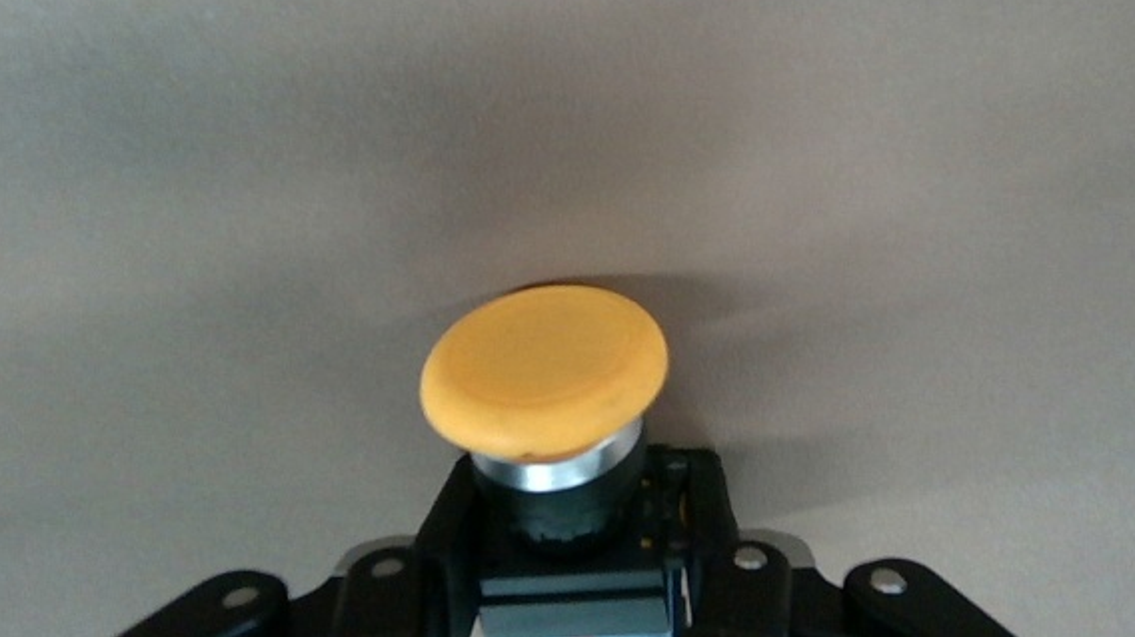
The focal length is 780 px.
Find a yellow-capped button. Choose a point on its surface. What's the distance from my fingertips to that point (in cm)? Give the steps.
Where the fingertips would meet: pixel (589, 498), depth: about 16.4 cm
Yellow-capped button: pixel (554, 366), depth: about 11.8 cm
Forward = object depth - fingertip depth = 11.8 - 16.4 = -4.6 cm
Right of the fingertips: about -0.2 cm
Down from the fingertips: about -3.8 cm
Distance = sqrt(forward^2 + right^2 + down^2) = sqrt((-4.6)^2 + (-0.2)^2 + (-3.8)^2) = 6.0 cm
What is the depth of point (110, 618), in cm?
16.7
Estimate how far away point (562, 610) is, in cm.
12.5
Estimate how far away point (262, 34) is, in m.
0.119
